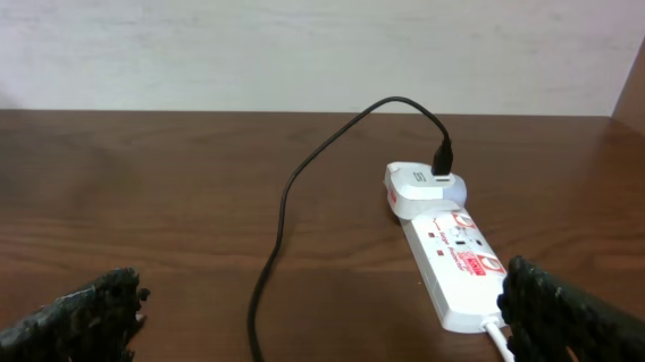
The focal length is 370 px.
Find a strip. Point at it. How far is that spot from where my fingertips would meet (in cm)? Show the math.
Where the fingertips would meet: at (309, 302), depth ≈ 9.5 cm
Strip: at (451, 253), depth ≈ 30.2 cm
Forward = object depth - fingertip depth = 30.2 - 9.5 = 20.7 cm
Right of the fingertips ≈ 11.7 cm
Down from the fingertips ≈ 3.6 cm
Total distance = √(forward² + right² + down²) = √(20.7² + 11.7² + 3.6²) = 24.0 cm
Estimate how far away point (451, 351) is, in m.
0.258
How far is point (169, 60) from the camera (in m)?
0.561
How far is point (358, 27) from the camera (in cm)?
54.3
